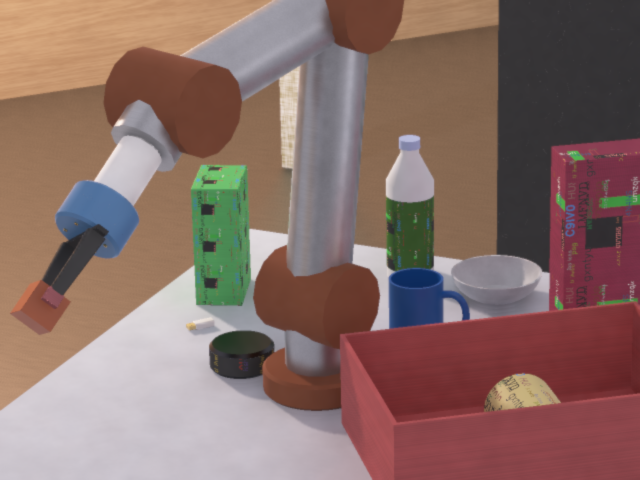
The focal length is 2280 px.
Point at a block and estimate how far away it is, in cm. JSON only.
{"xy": [38, 309], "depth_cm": 249.1}
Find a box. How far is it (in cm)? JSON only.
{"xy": [221, 235], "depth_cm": 313.8}
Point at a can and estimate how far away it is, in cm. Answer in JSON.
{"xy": [240, 354], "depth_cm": 293.6}
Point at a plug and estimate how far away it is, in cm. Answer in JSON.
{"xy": [201, 324], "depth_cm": 309.7}
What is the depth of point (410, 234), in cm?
321.0
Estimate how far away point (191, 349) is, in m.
3.039
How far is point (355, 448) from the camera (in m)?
2.755
